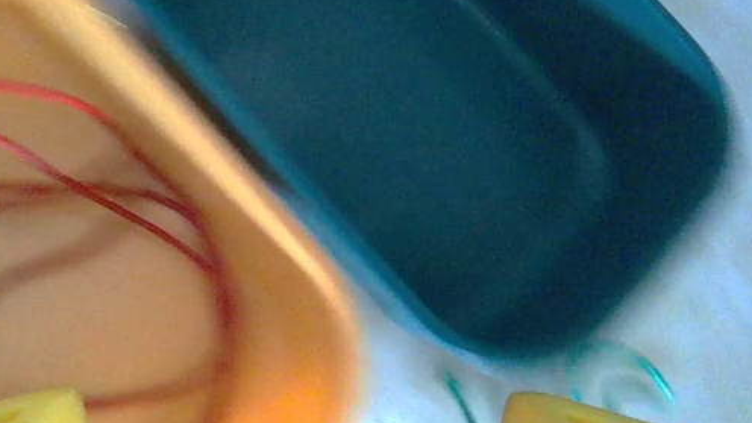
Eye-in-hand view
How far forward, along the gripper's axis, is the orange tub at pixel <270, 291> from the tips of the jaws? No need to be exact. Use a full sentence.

The gripper's remaining advance to be level with the orange tub at pixel <270, 291> is 13 cm.

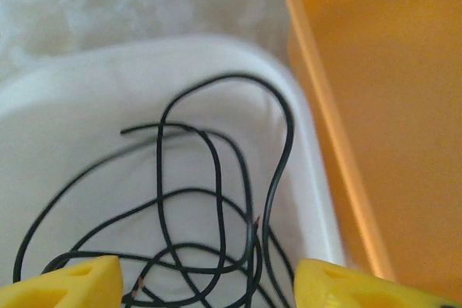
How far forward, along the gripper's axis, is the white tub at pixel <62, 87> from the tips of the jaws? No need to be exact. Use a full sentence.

The gripper's remaining advance to be level with the white tub at pixel <62, 87> is 9 cm.

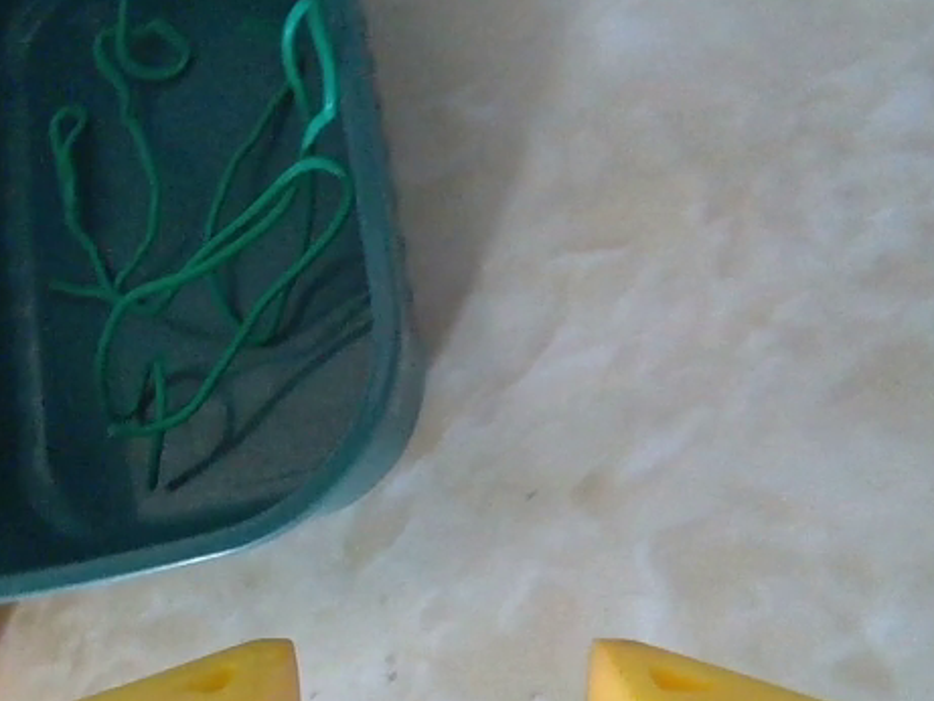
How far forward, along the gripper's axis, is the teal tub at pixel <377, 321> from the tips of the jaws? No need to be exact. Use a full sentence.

The gripper's remaining advance to be level with the teal tub at pixel <377, 321> is 9 cm.

